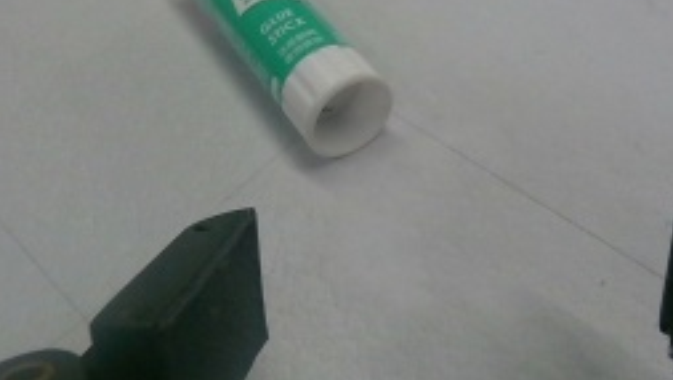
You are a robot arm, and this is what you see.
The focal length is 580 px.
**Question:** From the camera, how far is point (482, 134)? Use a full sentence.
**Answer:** Measured from the camera, point (482, 134) is 157 millimetres away.

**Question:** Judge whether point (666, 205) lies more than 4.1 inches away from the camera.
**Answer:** yes

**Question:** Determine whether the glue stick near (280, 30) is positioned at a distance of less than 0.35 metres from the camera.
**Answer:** yes

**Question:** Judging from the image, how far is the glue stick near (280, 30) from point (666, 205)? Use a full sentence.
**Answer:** From the glue stick near (280, 30) to point (666, 205) it is 108 millimetres.

